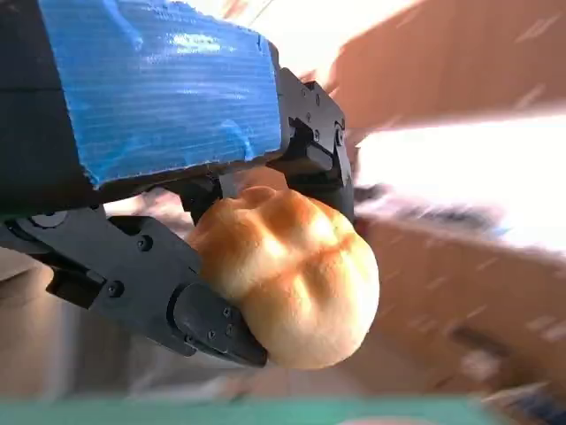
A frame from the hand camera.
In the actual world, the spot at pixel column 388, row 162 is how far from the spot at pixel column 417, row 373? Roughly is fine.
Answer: ~5 ft
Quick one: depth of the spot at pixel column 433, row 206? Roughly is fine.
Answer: ~8 ft
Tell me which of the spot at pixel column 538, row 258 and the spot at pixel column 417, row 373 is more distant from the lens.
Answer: The spot at pixel column 417, row 373
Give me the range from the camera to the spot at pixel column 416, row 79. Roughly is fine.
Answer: ~8 ft
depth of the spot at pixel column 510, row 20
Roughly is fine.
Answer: ~6 ft
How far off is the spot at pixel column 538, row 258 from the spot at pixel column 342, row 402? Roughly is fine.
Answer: ~5 ft
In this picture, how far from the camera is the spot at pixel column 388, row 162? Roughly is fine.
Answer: ~9 ft
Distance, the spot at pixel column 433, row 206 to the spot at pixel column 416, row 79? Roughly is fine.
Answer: ~3 ft
